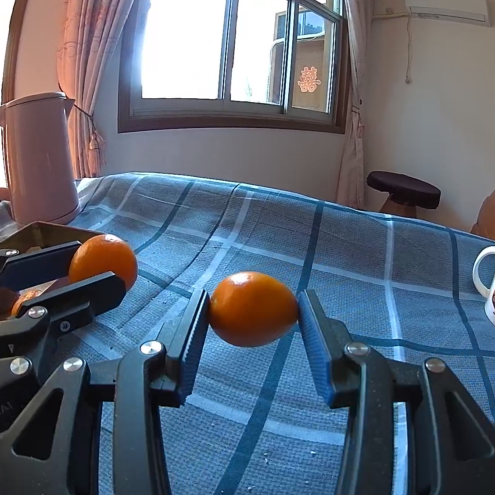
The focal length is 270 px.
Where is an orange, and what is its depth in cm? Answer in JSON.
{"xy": [252, 307], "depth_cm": 10.6}
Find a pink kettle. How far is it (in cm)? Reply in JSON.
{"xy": [40, 191], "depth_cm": 34.7}
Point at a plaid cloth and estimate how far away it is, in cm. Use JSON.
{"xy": [254, 428], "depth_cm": 14.0}
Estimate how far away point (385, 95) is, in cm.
203.5
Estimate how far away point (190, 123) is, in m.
1.269
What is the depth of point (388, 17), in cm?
171.0
